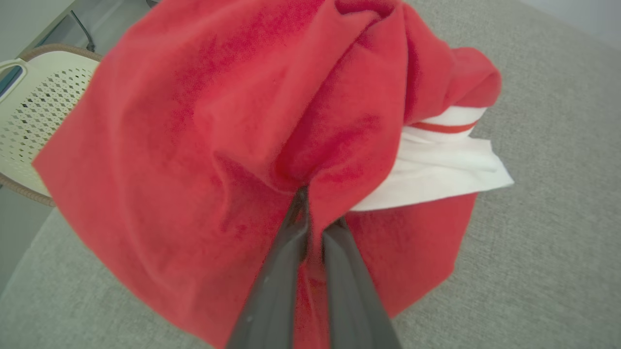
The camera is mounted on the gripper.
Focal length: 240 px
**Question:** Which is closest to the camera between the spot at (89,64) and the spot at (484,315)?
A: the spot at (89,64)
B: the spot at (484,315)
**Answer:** B: the spot at (484,315)

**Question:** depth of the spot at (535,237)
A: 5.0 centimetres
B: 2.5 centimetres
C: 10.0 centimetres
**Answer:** C: 10.0 centimetres

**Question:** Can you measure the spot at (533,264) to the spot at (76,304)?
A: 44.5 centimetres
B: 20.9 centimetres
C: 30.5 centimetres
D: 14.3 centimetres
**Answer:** B: 20.9 centimetres

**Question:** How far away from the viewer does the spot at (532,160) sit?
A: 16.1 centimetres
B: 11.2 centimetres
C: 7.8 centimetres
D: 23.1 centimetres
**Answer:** B: 11.2 centimetres

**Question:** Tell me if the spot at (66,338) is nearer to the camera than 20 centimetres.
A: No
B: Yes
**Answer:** B: Yes

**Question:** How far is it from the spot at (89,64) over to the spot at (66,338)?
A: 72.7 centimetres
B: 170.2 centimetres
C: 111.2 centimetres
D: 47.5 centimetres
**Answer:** D: 47.5 centimetres

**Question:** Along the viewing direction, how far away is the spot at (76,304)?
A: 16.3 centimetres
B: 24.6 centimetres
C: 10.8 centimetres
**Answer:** C: 10.8 centimetres

